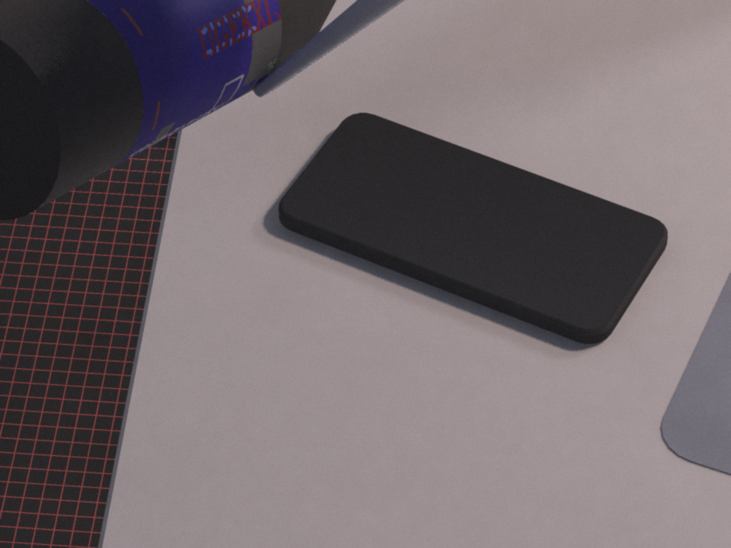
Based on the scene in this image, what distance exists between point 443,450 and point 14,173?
31.5 centimetres

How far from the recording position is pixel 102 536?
103.8 cm

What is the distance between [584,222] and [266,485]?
18.6 centimetres

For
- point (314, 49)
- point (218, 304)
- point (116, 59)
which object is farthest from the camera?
point (218, 304)

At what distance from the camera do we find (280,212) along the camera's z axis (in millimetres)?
1144

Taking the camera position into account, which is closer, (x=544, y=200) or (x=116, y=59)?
(x=116, y=59)

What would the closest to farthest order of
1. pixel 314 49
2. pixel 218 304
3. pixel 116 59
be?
pixel 116 59 < pixel 314 49 < pixel 218 304

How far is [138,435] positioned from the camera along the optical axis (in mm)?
1071

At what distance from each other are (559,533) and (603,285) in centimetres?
12.4

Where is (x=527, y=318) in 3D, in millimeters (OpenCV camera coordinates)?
(66, 18, 1106)

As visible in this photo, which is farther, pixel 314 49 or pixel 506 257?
pixel 506 257

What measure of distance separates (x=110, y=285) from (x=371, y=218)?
82.6cm

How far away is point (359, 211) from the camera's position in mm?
1142

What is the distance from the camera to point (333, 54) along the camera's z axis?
1221mm

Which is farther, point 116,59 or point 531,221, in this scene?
point 531,221

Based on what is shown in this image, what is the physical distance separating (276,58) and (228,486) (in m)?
0.235

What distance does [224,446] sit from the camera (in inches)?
42.00

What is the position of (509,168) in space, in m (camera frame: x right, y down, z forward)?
(0.061, -0.045, 1.159)

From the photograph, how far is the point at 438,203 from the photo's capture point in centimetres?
114.5

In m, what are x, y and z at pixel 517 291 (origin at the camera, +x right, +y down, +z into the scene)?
(0.062, 0.007, 1.111)

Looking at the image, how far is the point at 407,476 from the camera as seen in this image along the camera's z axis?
1056mm

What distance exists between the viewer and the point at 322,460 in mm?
1061

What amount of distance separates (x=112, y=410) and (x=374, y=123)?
726 millimetres
